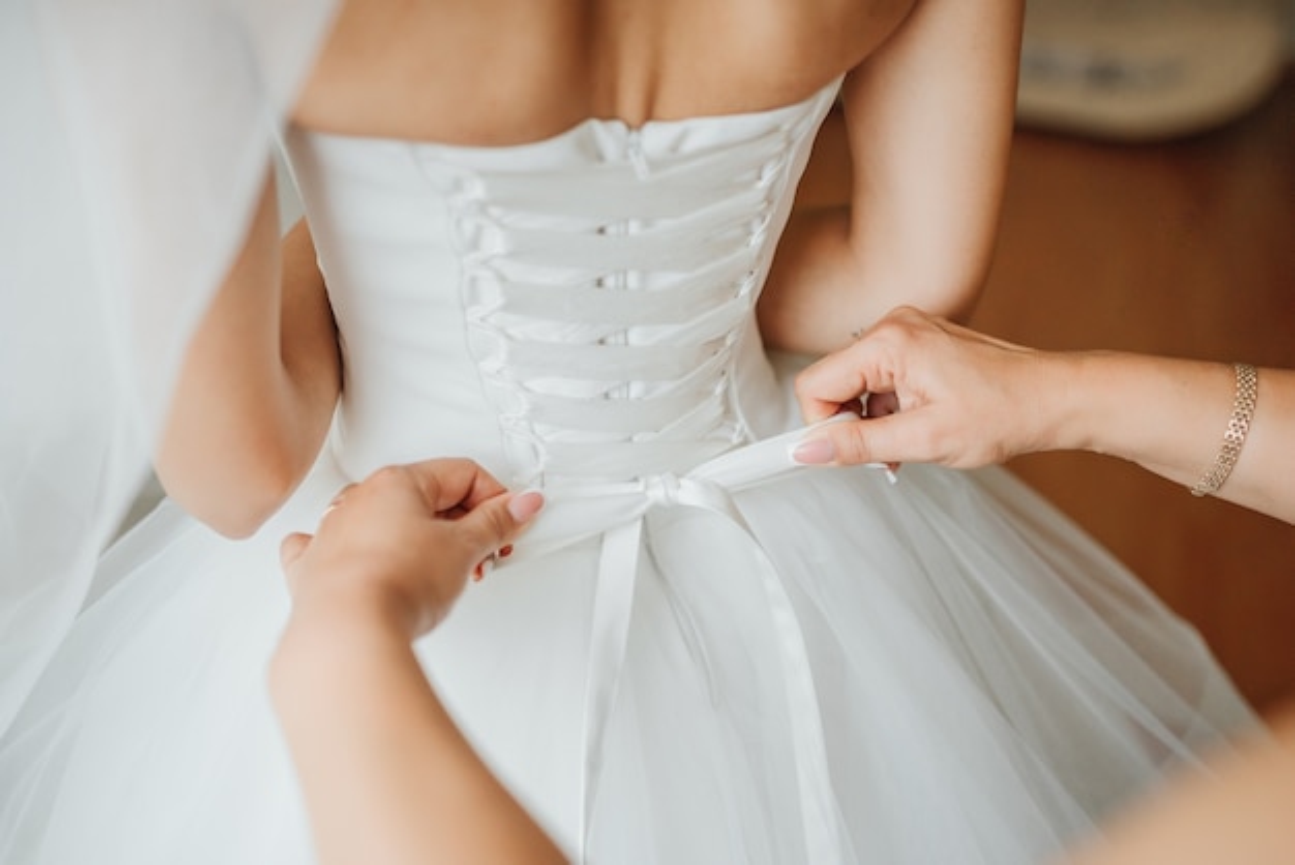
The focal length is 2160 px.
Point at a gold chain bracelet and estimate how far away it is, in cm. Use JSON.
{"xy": [1233, 431], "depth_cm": 120.2}
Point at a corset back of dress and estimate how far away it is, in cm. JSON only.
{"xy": [557, 292], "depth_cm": 112.9}
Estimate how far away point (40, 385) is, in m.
1.093
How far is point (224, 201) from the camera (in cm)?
98.0
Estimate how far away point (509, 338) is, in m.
1.144
